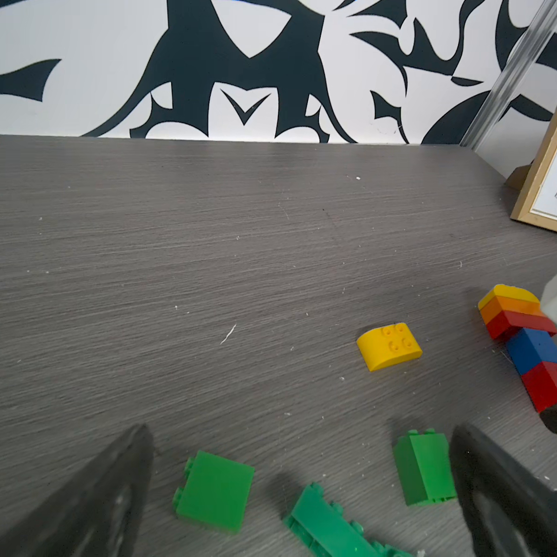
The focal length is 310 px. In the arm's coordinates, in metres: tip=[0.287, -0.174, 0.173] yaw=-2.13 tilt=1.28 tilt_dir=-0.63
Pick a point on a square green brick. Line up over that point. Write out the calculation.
Square green brick: at (211, 500)
Going straight down, the gripper lands at: (240, 533)
Offset right in the image ~ -0.022 m
Offset up in the image ~ 0.009 m
Image right, in the arm's axes = (cos(yaw), sin(yaw)) = (cos(-2.13), sin(-2.13)) = (-0.531, -0.848)
Image up, in the arm's axes = (-sin(yaw), cos(yaw)) = (0.848, -0.531)
Move = offset right * image right + offset up * image up = -0.022 * (-0.531, -0.848) + 0.009 * (0.848, -0.531) = (0.019, 0.014) m
Goal = tip + move = (0.287, -0.174) + (0.019, 0.014) = (0.306, -0.160) m
Distance to move = sqrt(0.019**2 + 0.014**2) = 0.024 m
Already lined up (within 0.02 m)? 0.024 >= 0.02, so no
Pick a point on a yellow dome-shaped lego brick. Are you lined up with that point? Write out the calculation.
Yellow dome-shaped lego brick: at (388, 345)
Going straight down, the gripper lands at: (240, 533)
Offset right in the image ~ 0.125 m
Offset up in the image ~ 0.136 m
Image right, in the arm's axes = (cos(yaw), sin(yaw)) = (cos(-2.13), sin(-2.13)) = (-0.531, -0.848)
Image up, in the arm's axes = (-sin(yaw), cos(yaw)) = (0.848, -0.531)
Move = offset right * image right + offset up * image up = 0.125 * (-0.531, -0.848) + 0.136 * (0.848, -0.531) = (0.049, -0.178) m
Goal = tip + move = (0.287, -0.174) + (0.049, -0.178) = (0.336, -0.352) m
Distance to move = sqrt(0.049**2 + (-0.178)**2) = 0.185 m
Lined up (within 0.02 m)? 0.185 >= 0.02, so no
